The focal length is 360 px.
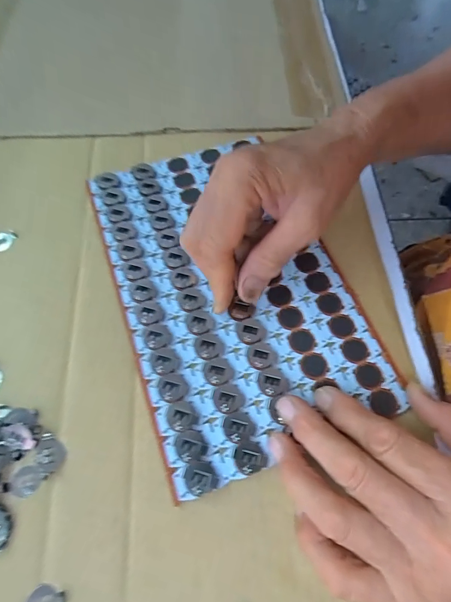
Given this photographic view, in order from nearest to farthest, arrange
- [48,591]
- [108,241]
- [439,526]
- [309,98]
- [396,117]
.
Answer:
[439,526]
[48,591]
[396,117]
[108,241]
[309,98]

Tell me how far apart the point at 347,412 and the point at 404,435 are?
3.1cm

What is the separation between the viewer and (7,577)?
0.19 meters

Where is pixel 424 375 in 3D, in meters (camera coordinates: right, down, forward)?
(0.131, 0.049, 0.240)

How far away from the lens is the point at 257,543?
194 mm

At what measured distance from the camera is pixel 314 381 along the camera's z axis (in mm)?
231

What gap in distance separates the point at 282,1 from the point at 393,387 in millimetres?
449

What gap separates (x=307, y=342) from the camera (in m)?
0.24

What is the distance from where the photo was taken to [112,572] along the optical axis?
0.19m

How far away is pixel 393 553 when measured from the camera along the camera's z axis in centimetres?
16.1

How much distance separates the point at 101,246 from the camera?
10.75 inches

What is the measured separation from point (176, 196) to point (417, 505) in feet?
0.83

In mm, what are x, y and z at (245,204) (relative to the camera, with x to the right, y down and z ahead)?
(12, -55, 207)

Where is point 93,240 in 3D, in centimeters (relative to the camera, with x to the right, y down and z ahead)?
(-10.1, -4.6, 27.8)

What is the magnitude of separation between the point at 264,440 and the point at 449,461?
9.4cm

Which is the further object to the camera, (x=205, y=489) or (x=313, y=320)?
(x=313, y=320)

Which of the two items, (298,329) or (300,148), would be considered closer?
(300,148)

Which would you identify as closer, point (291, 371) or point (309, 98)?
point (291, 371)

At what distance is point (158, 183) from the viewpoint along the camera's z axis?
0.30m

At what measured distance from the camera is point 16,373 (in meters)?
0.23

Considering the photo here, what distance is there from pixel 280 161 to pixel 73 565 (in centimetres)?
24.4

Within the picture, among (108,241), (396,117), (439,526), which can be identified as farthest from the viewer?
(108,241)

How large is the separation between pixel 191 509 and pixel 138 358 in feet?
0.31
